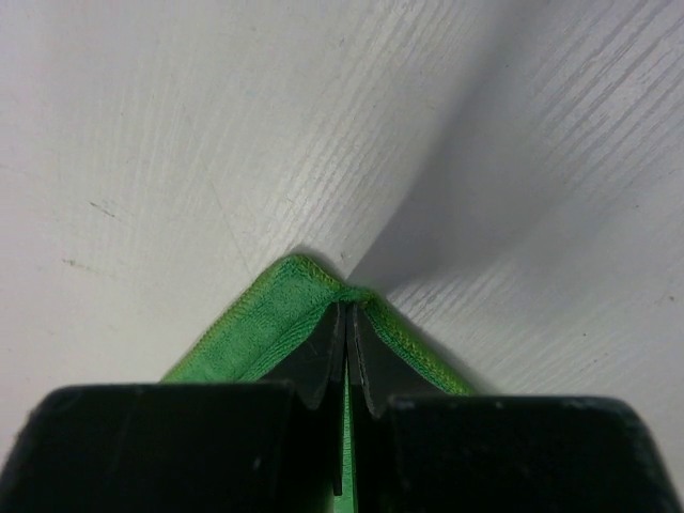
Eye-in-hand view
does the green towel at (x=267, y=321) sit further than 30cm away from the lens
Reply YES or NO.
NO
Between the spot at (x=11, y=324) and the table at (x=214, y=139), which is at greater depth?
the spot at (x=11, y=324)
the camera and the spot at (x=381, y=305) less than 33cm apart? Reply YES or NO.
YES
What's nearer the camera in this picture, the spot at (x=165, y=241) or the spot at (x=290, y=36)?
the spot at (x=290, y=36)
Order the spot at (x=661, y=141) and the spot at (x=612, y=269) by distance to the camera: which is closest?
the spot at (x=661, y=141)
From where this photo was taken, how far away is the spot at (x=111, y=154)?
14.6cm
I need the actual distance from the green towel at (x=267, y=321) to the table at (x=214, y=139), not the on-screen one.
7.2cm
